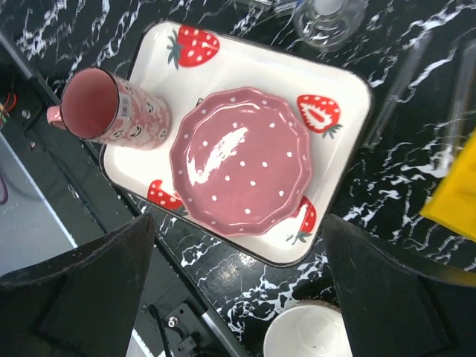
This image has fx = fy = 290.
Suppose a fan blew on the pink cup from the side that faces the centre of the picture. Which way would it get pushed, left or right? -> Left
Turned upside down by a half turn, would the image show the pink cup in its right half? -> Yes
